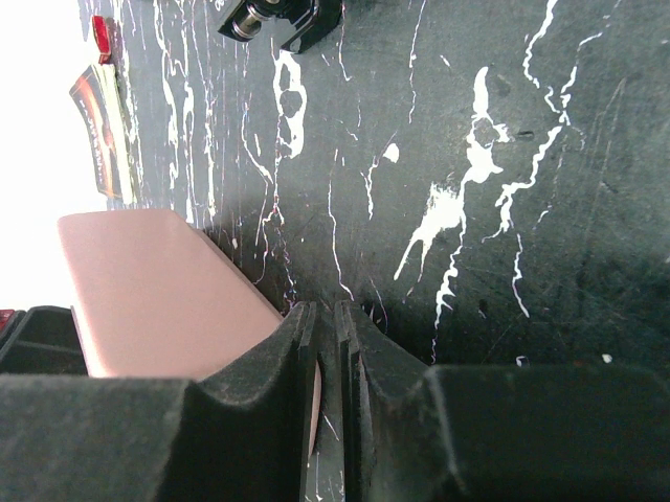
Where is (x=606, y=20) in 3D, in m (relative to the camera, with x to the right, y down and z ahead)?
(0.050, -0.043, 0.075)

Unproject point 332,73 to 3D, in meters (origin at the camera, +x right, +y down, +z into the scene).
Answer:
(-0.001, -0.062, 0.141)

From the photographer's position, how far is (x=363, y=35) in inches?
4.97

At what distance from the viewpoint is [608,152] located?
0.078m

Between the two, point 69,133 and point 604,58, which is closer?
point 604,58

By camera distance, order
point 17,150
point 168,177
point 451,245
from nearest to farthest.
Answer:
point 451,245, point 168,177, point 17,150

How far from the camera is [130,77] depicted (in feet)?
1.258

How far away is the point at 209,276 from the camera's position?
7.78 inches

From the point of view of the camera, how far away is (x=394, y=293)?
134 millimetres

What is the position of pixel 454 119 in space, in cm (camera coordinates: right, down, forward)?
(3.0, -3.5, 10.5)

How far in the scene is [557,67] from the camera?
3.27 inches

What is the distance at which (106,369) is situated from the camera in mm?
130

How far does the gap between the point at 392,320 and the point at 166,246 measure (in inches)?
5.21

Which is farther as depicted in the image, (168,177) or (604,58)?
(168,177)

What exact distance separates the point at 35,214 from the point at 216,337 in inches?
24.09

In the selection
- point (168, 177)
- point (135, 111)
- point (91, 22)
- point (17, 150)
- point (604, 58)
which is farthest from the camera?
point (17, 150)

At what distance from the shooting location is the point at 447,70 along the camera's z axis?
0.104m

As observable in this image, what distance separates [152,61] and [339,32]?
0.242 metres

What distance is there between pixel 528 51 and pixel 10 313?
229mm

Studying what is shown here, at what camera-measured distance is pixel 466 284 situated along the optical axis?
11.0cm

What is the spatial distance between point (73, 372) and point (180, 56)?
198mm

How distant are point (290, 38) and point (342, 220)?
2.61 inches

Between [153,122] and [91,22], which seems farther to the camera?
[91,22]
